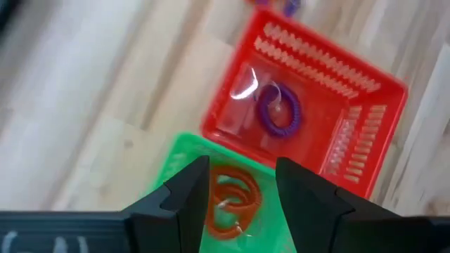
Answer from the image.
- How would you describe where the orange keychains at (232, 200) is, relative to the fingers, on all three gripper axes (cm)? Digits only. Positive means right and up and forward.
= (-0.5, -7.9, 7.9)
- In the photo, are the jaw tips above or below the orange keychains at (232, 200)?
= Above.
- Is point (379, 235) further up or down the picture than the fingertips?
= Down.
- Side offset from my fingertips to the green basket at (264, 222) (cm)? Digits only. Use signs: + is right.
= 2.7
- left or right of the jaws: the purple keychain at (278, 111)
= right
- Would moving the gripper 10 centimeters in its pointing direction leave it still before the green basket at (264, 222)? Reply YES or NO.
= NO.
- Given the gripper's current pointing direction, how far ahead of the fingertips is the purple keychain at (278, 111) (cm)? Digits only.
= 12.6
